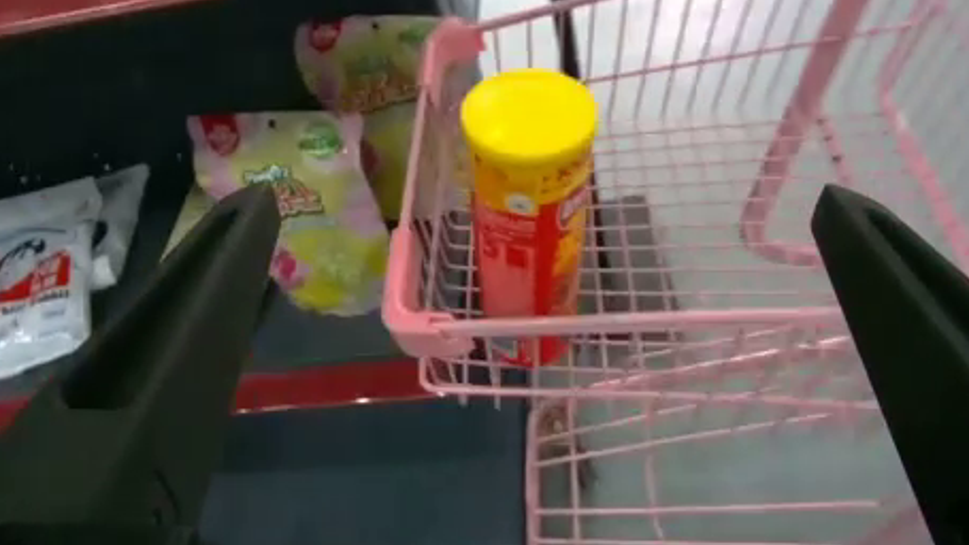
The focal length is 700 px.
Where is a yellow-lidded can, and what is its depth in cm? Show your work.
Location: (527, 116)
Edges: (473, 193), (588, 193)
Apparent span = 588 - 473 = 115 px
Actual span ≈ 6.1 cm
Depth = focal length · actual span / apparent span = 700 · 6.1 / 115 = 37.1 cm
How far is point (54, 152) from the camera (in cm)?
84.7
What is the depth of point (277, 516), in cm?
98.0
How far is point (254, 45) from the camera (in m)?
0.729
